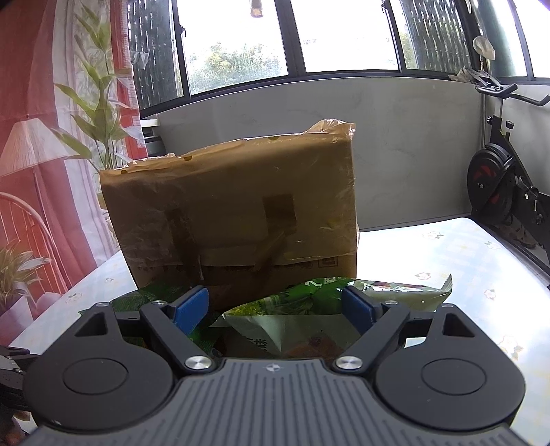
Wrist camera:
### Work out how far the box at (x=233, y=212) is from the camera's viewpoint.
approximately 25 cm

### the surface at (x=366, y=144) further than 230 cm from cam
no

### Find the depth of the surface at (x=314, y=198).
approximately 24 cm

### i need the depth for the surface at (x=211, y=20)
approximately 130 cm

